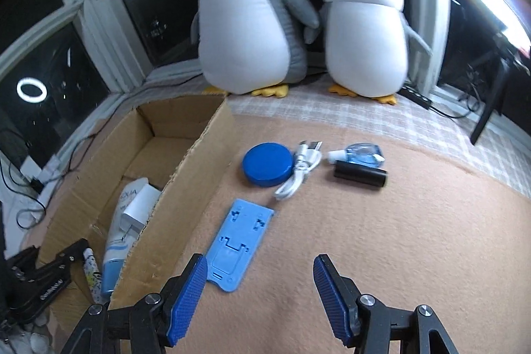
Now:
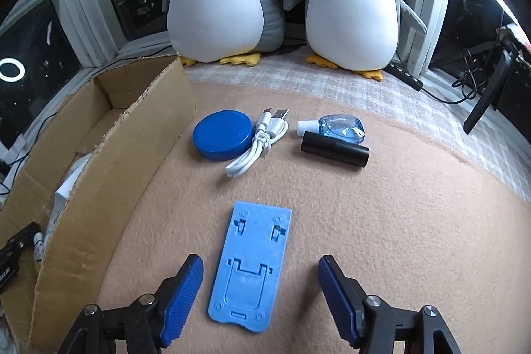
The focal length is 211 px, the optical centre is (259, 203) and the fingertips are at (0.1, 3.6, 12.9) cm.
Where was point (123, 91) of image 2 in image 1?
[166, 122]
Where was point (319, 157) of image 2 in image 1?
[348, 181]
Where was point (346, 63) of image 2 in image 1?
[363, 91]
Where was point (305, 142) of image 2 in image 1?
[336, 169]
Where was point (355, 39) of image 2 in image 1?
[370, 70]
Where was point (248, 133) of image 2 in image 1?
[289, 164]
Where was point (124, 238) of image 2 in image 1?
[185, 253]
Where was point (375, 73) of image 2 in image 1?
[389, 98]
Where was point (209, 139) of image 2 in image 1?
[257, 169]
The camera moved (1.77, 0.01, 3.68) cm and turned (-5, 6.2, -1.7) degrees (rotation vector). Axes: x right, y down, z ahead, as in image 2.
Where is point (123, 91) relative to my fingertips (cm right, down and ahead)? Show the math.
In image 1: (166, 122)
Lens distortion: too large to triangulate
Depth ≈ 19.0 cm
Right of the camera ≈ -16.5 cm
Down from the camera ≈ -13.5 cm
Offset = (right, down, depth) - fingertips = (-16.5, -13.5, 19.0) - (0.1, 3.6, 12.9) = (-16.6, -17.1, 6.1) cm
Between the fingers? no
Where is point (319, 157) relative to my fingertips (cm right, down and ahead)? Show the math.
In image 1: (348, 181)
Lens distortion: small
Corrected for the turn = (348, 181) rotated by (5, -6.2, 1.7) degrees = (324, 166)
Disparity in y = 166 - 157 = 9 px, too small to triangulate
Depth ≈ 15.6 cm
Right of the camera ≈ 4.6 cm
Down from the camera ≈ -3.5 cm
Offset = (right, down, depth) - fingertips = (4.6, -3.5, 15.6) - (0.1, 3.6, 12.9) = (4.5, -7.1, 2.7) cm
Between the fingers? no
